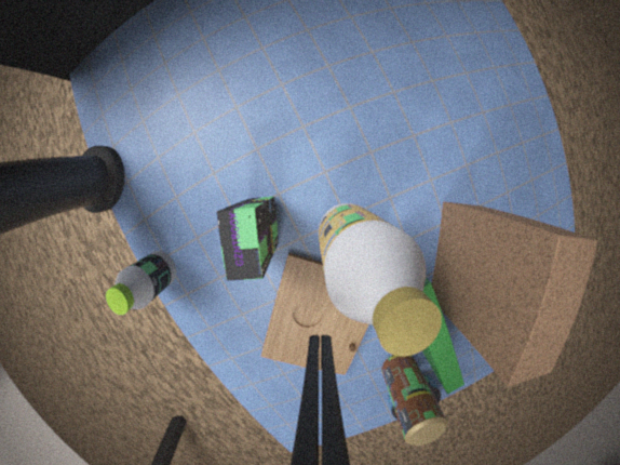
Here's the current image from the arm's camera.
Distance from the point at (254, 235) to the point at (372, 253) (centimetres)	8.8 centimetres
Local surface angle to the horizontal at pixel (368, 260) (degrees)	63°
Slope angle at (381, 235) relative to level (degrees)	63°
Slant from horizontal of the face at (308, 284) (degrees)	0°
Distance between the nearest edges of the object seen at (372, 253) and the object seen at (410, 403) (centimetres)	15.6 centimetres
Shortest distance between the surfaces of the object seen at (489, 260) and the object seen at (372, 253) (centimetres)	8.3 centimetres
